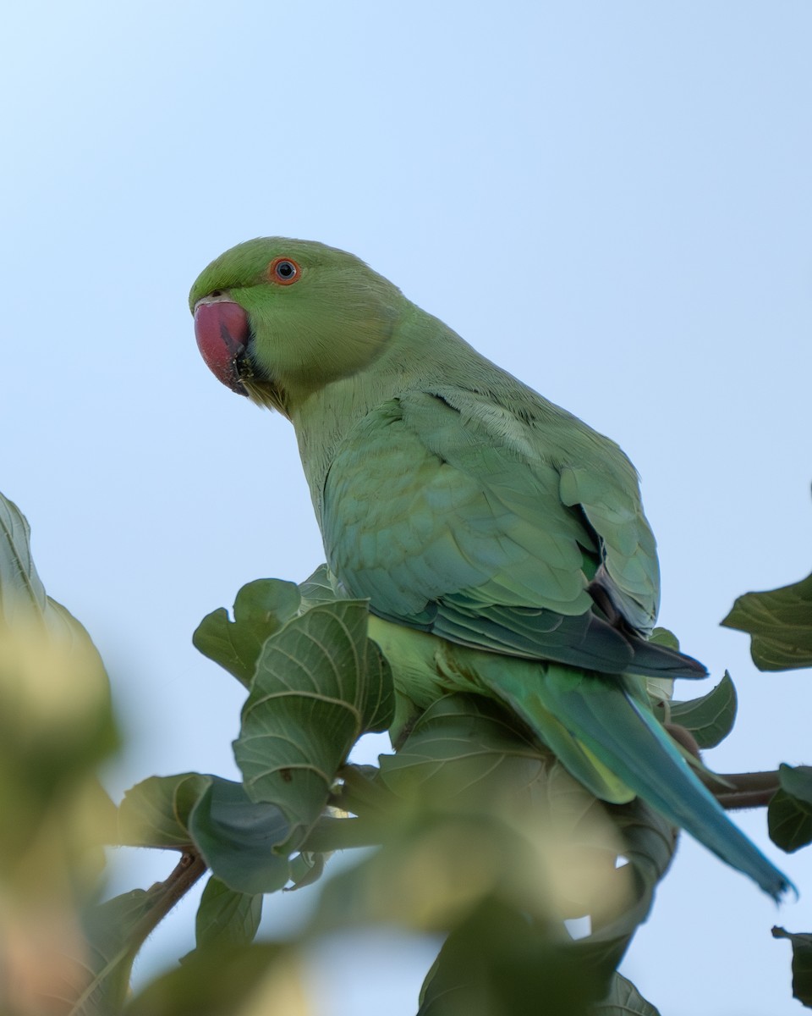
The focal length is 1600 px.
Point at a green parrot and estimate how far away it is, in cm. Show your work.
Position in the image: (468, 521)
Edge pixels: (239, 247), (777, 897)
Span in pixels = √((777 − 239)² + (897 − 247)²) = 844 px
Physical span ≈ 22.0 cm
Distance = focal length × physical span / span in pixels = 1600 × 22.0 / 844 = 41.7 cm
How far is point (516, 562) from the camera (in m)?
0.395
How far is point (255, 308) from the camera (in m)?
0.533
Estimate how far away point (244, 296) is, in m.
0.536
